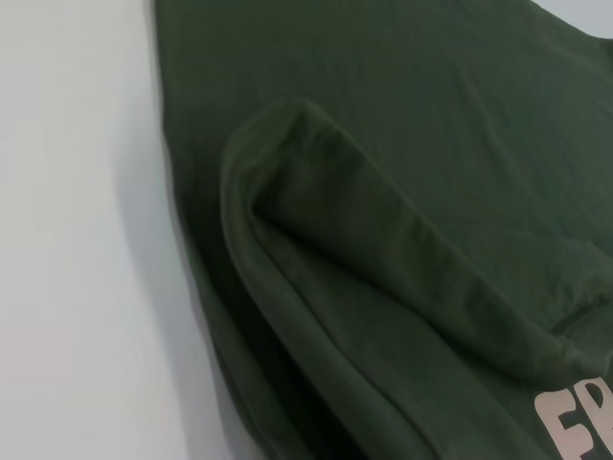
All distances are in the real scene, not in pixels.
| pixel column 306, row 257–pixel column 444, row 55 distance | 22.8 cm |
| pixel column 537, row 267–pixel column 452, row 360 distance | 11.7 cm |
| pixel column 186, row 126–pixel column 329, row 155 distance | 6.6 cm |
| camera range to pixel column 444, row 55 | 40.6 cm |
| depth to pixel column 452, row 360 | 25.4 cm |
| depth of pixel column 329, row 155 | 23.7 cm |
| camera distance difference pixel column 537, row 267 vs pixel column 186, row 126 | 8.4 cm |
